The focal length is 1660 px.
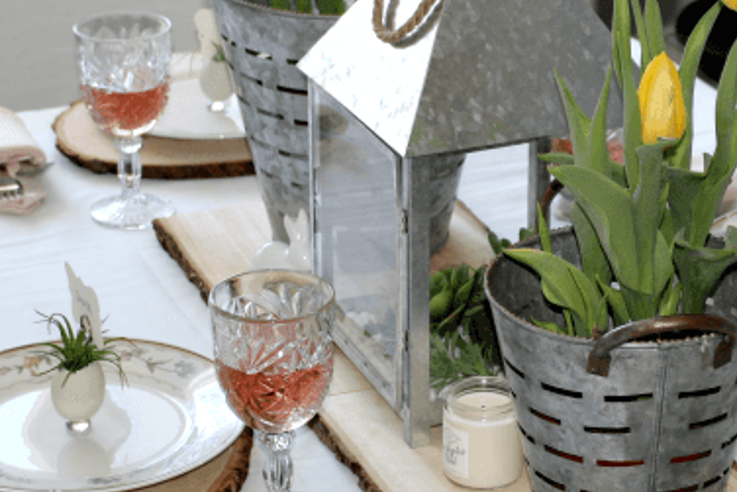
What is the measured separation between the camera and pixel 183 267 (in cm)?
148

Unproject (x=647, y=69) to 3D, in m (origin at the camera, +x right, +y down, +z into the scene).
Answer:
(0.16, -0.10, 0.92)

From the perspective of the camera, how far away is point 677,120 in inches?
36.0

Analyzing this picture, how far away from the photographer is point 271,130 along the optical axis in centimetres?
138

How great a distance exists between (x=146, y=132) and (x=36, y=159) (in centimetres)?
11

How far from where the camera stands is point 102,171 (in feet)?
5.47

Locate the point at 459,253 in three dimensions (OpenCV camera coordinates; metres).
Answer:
(0.07, 0.01, 1.30)

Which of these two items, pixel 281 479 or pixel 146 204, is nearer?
pixel 281 479

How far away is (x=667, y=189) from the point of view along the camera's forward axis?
0.99 m

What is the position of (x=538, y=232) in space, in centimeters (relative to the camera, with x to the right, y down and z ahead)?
(11, -1, 113)

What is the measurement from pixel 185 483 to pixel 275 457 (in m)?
0.07

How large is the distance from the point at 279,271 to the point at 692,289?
294mm

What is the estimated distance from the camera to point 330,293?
1.12 meters

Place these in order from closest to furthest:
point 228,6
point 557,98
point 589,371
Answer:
1. point 589,371
2. point 557,98
3. point 228,6

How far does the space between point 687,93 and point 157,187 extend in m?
0.72

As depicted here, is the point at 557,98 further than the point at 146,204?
No

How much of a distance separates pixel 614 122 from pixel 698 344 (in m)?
0.30

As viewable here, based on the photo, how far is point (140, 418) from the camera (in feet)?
3.98

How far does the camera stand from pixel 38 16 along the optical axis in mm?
2182

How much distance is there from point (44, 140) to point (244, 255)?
367 millimetres

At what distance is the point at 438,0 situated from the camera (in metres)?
1.09

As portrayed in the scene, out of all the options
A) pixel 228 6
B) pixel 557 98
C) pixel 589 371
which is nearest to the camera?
pixel 589 371
